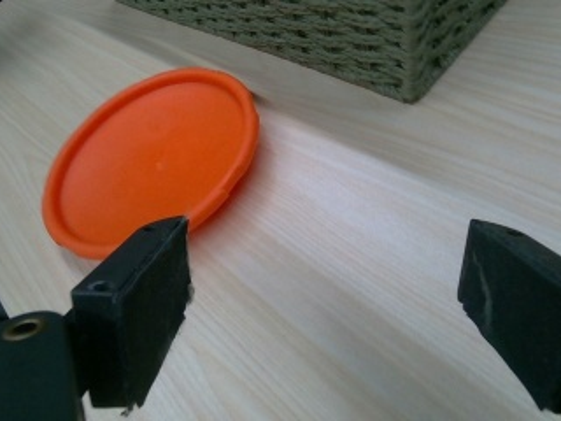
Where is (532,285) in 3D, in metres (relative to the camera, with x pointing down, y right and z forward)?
(0.015, 0.049, 0.073)

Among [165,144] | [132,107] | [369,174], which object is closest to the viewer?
[369,174]

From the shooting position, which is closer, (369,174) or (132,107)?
(369,174)

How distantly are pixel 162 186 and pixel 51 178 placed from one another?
0.081m

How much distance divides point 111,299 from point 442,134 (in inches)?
7.60

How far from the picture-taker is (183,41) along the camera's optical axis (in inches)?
13.26

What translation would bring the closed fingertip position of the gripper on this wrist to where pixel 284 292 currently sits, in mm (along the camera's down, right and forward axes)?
(34, -9, 75)

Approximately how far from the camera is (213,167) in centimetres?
23.7

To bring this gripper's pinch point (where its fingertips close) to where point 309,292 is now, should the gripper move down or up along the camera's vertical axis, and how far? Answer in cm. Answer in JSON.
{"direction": "down", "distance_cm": 3.3}

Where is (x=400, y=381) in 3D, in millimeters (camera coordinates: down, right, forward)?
(69, 49, 153)

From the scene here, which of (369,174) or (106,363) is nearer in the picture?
(106,363)

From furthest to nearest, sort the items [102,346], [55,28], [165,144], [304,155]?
[55,28], [165,144], [304,155], [102,346]

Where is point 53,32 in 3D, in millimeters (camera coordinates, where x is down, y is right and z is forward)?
(-202, -258, 434)

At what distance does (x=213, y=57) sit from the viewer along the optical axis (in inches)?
12.21

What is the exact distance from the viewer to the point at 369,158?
0.697ft

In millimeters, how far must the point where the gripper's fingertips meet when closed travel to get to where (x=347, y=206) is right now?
93

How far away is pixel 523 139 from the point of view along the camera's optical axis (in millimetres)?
190

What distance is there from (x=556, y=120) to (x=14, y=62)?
1.663 ft

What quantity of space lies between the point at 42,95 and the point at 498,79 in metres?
0.384

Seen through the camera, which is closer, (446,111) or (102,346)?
(102,346)

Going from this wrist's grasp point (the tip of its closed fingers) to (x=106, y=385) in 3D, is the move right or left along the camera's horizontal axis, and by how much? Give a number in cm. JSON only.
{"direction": "left", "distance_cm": 4.2}

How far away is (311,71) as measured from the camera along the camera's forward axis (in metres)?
0.264

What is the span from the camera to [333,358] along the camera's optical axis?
165 millimetres

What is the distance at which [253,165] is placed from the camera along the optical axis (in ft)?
0.776

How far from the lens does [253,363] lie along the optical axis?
175 mm

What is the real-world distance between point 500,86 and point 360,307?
14.8 cm

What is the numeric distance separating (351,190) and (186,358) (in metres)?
0.120
